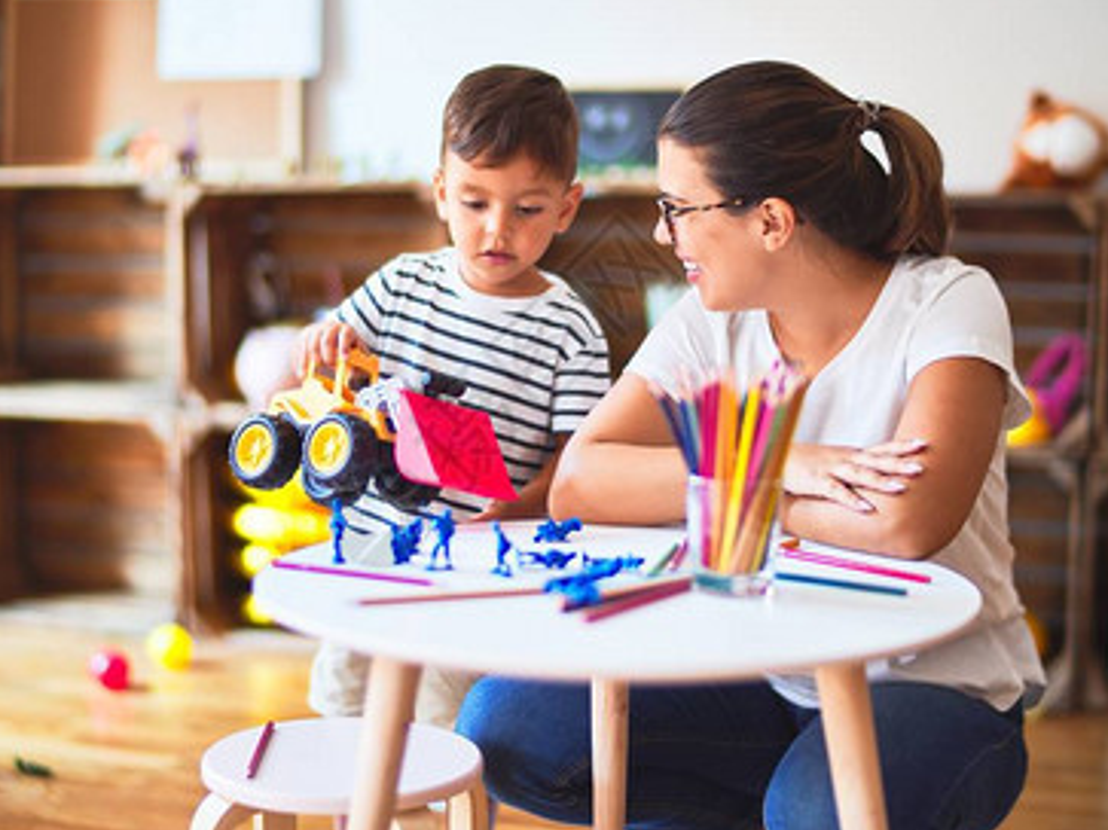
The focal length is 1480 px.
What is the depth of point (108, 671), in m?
2.859
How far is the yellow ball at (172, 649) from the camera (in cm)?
301.9
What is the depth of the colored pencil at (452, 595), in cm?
115.7
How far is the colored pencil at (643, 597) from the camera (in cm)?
113.9
